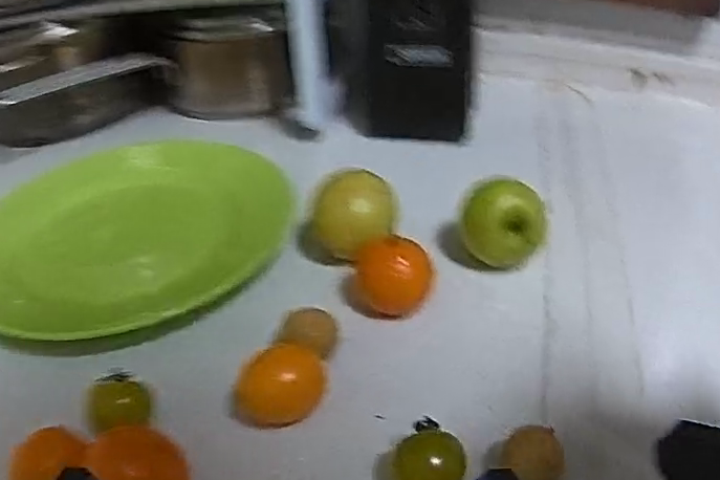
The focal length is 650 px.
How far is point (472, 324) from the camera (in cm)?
31.5
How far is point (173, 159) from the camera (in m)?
0.463
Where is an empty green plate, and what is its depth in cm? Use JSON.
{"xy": [127, 255], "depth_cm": 38.8}
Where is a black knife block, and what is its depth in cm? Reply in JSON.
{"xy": [415, 14], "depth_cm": 43.0}
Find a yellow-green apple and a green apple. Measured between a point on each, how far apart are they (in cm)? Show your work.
Yellow-green apple: at (354, 213), depth ≈ 34.1 cm
Green apple: at (501, 220), depth ≈ 32.4 cm
Offset across the image ≈ 7.7 cm
Depth offset = 34.1 - 32.4 = 1.7 cm
Total distance = √(offset across the image² + depth offset²) = √(7.7² + 1.7²) = 7.9 cm
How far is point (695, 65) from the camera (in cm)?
51.7
